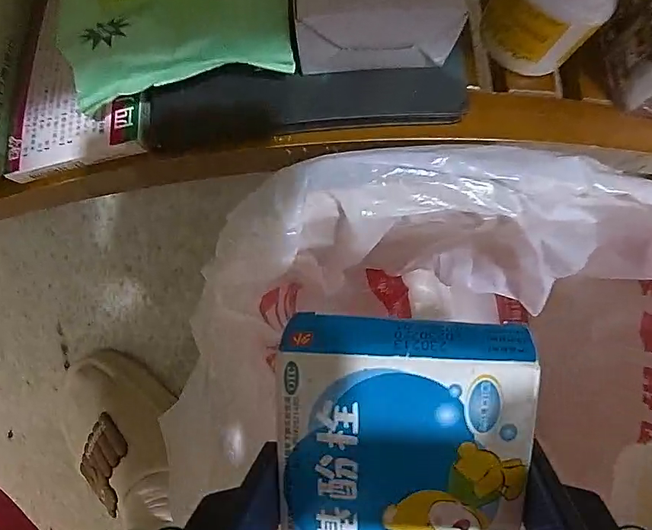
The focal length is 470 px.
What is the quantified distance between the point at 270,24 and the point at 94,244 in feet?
1.000

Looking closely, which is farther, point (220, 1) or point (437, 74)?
point (437, 74)

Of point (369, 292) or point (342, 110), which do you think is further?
point (369, 292)

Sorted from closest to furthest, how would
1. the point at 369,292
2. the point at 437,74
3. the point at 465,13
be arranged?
the point at 465,13 < the point at 437,74 < the point at 369,292

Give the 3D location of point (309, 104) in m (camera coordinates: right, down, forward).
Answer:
(-0.009, -0.073, 0.204)

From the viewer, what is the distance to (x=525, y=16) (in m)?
0.172

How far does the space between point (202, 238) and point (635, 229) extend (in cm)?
32.9

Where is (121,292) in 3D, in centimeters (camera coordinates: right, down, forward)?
(-18.7, 1.9, 39.7)

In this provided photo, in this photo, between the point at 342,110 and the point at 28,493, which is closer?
the point at 342,110

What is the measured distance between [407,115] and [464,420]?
0.151m

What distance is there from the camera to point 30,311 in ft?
1.305

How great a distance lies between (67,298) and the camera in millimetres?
397

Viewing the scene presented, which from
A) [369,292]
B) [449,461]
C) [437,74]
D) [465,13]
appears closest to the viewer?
[449,461]

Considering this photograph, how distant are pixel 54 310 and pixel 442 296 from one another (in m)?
0.359

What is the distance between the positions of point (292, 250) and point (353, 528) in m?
0.111

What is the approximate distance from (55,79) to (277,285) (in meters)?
0.169

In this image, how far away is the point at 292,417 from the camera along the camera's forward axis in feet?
0.334

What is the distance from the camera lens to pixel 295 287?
0.216m

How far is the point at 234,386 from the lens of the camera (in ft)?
0.563

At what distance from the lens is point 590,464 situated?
0.826 feet

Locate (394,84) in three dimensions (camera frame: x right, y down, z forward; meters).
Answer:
(0.029, -0.084, 0.204)

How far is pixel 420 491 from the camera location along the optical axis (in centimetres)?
9.4

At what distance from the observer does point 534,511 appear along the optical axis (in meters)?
0.086
